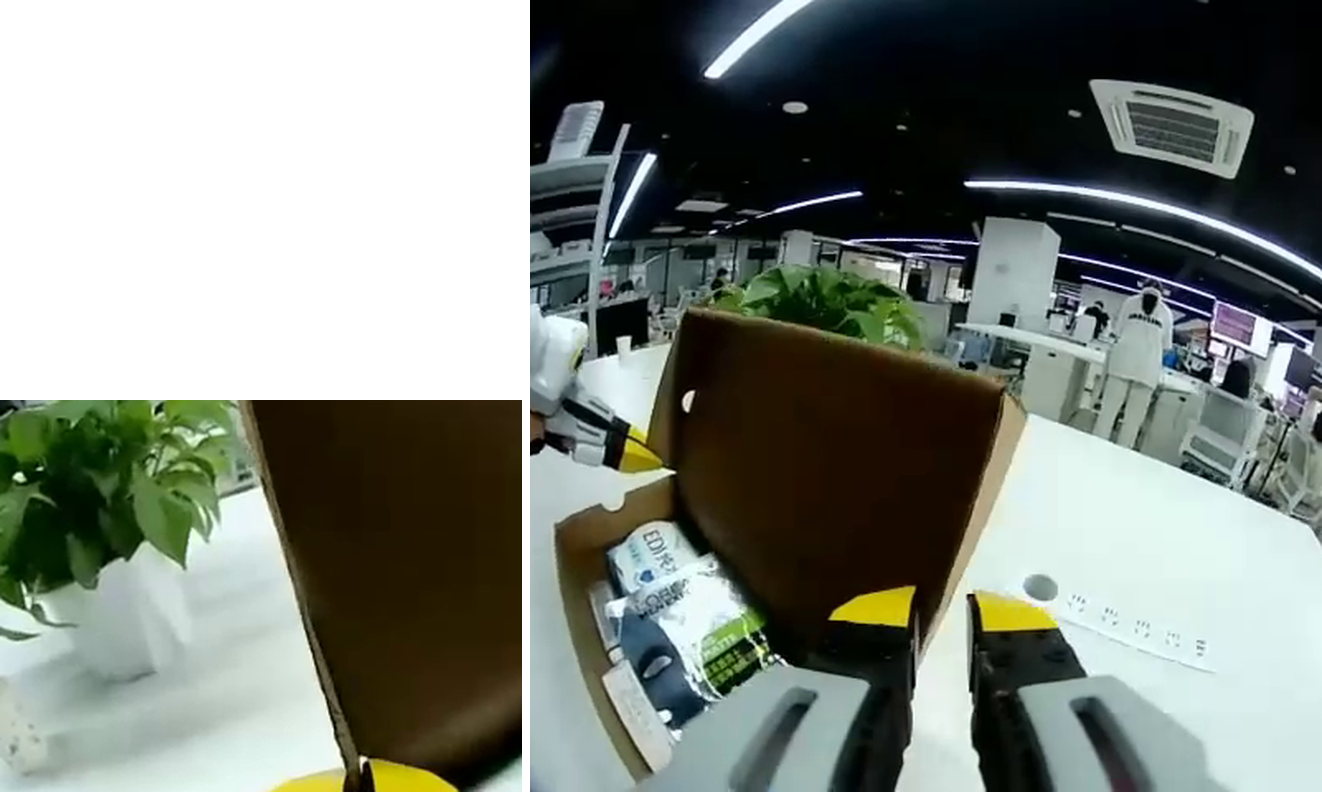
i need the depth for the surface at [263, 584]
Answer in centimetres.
46.9 cm

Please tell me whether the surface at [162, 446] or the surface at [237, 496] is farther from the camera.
the surface at [237, 496]

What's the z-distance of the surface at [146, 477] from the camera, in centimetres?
24.7 cm

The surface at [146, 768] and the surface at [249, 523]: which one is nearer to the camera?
the surface at [146, 768]

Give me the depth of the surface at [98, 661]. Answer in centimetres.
37.1 cm

